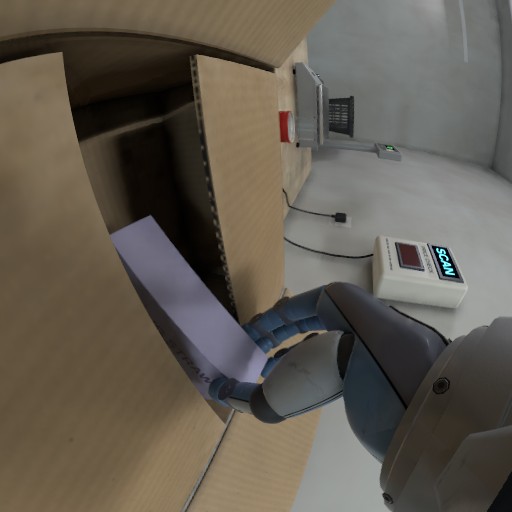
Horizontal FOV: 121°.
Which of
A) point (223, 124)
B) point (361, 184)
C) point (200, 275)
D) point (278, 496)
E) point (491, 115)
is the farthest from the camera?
point (491, 115)

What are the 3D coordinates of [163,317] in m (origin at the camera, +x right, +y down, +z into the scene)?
(-0.049, 0.033, 0.120)

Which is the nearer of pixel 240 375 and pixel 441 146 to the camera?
pixel 240 375

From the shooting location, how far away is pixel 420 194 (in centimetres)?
97.0

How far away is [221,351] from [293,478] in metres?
0.195

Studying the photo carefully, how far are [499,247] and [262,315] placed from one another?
1020 mm

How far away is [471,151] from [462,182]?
1.094 meters

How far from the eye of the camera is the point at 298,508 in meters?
0.197

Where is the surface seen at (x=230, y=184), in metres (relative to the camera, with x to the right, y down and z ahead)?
(-0.014, -0.038, 0.125)

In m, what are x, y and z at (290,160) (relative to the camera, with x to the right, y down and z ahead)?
(0.120, -0.333, 0.797)

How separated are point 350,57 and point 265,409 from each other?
258.5cm

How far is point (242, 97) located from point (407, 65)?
253.9 centimetres

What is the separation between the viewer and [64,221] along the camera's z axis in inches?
1.76

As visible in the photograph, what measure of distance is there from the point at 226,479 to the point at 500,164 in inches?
115.76

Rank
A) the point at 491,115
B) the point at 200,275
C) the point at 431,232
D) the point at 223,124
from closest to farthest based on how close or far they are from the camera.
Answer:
the point at 223,124 → the point at 200,275 → the point at 431,232 → the point at 491,115

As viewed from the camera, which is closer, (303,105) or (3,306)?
(3,306)

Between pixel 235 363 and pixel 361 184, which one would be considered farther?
pixel 361 184

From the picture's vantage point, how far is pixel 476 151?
1.575 metres

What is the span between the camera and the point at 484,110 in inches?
51.03

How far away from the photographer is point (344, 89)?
5.971 feet

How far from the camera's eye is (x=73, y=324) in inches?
1.93

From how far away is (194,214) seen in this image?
28.5 centimetres

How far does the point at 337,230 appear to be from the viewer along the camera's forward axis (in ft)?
2.450
